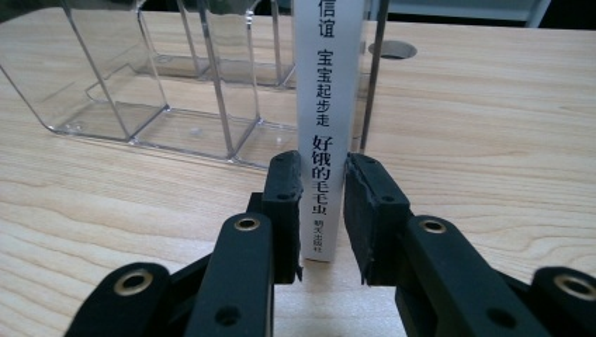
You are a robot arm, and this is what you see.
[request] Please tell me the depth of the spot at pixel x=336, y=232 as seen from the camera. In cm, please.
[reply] About 12.1 centimeters.
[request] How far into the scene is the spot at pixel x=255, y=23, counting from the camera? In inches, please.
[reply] About 15.6 inches.
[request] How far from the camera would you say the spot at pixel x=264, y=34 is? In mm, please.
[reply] About 367 millimeters.
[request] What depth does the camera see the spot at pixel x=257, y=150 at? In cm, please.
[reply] About 21.0 centimeters.
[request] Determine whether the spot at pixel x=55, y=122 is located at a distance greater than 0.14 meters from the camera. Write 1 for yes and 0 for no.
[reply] 1
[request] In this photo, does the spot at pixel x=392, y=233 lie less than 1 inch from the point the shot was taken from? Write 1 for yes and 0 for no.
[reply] 0
